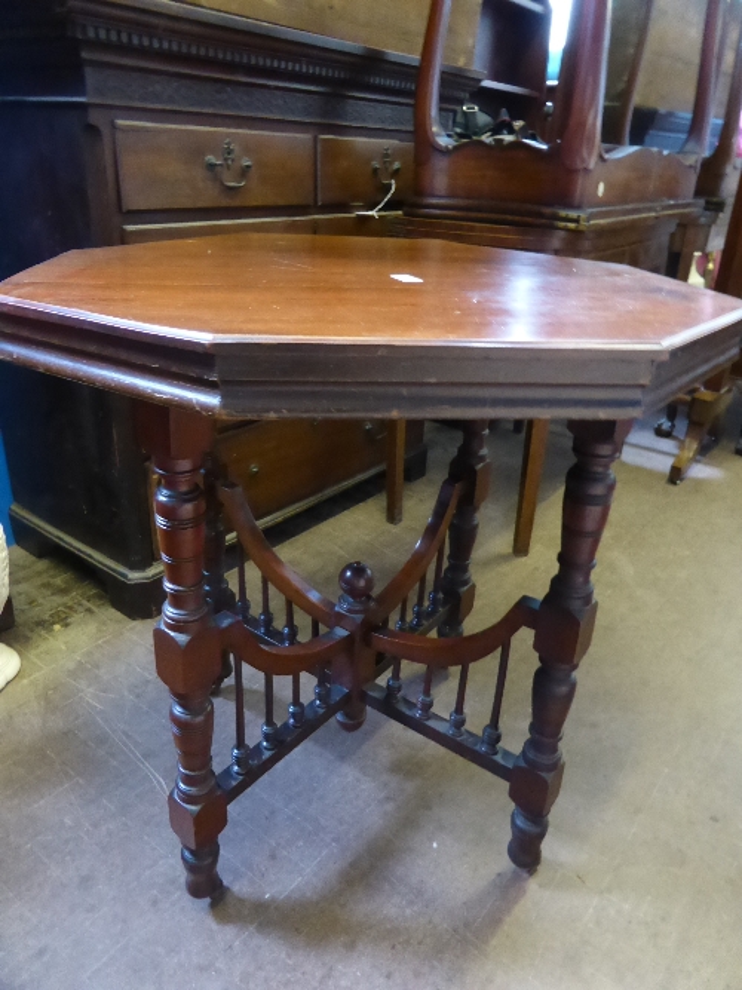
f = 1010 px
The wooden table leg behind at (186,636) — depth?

Approximately 1.29 metres.

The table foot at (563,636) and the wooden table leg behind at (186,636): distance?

Approximately 0.51 metres.

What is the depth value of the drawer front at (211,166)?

Approximately 1.91 metres.

